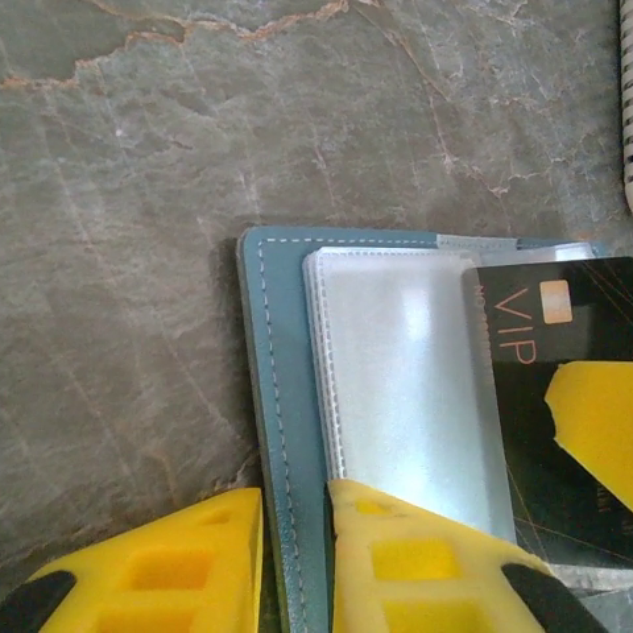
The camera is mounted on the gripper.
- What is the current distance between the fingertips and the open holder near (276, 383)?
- 0.023m
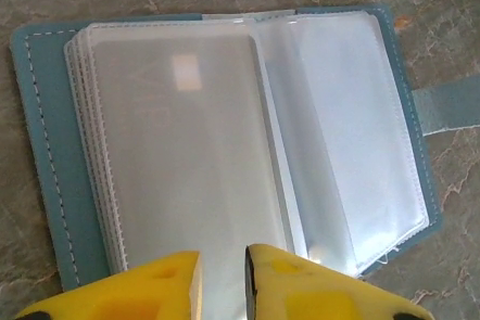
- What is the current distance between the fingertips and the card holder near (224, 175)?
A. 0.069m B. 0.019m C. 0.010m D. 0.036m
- D. 0.036m
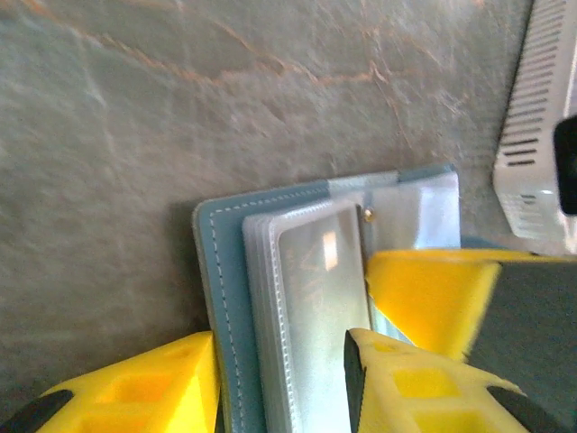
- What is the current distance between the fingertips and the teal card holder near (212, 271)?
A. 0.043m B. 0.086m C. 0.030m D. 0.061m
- C. 0.030m
